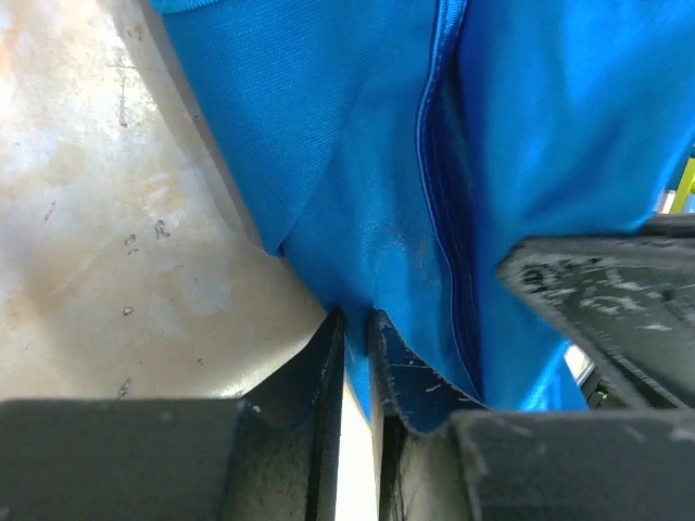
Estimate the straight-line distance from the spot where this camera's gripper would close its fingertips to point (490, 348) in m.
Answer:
0.042

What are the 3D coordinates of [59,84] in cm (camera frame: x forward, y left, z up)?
(8.3, 5.1, 3.1)

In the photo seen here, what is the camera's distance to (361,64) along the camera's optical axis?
0.353 ft

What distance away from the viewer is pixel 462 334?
0.529 feet

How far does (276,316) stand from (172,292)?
0.034 meters

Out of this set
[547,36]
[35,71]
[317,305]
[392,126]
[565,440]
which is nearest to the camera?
[565,440]

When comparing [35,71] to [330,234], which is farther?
[330,234]

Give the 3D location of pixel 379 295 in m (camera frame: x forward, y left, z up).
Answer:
(0.143, -0.010, -0.011)

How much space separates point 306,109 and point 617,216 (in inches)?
2.93

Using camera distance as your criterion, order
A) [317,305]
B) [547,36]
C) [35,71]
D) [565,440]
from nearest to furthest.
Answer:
[565,440], [35,71], [547,36], [317,305]

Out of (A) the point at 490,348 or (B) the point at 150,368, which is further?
(A) the point at 490,348

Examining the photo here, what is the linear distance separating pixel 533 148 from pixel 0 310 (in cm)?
11.7

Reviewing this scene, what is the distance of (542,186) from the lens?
0.113m

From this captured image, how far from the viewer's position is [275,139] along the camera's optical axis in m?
0.105

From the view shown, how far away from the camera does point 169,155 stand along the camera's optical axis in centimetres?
10.1

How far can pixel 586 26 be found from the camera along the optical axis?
4.02 inches

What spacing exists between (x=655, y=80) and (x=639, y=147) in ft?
0.049

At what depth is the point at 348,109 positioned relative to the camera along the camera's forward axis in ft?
0.365

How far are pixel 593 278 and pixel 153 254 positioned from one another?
0.325ft

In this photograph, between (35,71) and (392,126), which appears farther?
(392,126)

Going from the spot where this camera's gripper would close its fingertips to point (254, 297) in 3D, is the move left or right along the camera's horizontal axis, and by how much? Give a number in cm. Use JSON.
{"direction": "left", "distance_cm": 2.8}

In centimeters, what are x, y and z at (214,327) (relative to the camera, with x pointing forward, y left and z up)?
(12.1, 3.4, -1.7)

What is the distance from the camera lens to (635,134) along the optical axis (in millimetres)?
103

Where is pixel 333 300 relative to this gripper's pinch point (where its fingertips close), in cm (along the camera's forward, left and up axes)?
(-1.0, 0.7, 0.8)

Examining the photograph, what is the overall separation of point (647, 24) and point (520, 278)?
0.063 meters

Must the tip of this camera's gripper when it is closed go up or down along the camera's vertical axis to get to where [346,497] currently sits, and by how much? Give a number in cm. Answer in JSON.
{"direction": "down", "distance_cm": 7.8}

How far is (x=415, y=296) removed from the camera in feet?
0.498
